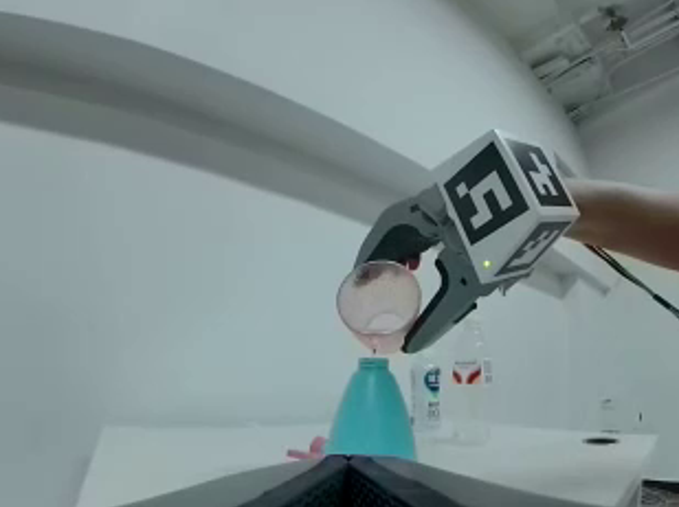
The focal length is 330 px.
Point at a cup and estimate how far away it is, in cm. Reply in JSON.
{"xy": [381, 301], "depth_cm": 30.7}
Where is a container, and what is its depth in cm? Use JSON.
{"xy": [370, 413], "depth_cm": 23.9}
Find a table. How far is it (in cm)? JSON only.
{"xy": [561, 464], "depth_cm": 39.7}
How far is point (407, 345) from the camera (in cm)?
30.3
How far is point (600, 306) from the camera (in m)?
2.201
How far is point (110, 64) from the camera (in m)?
0.565
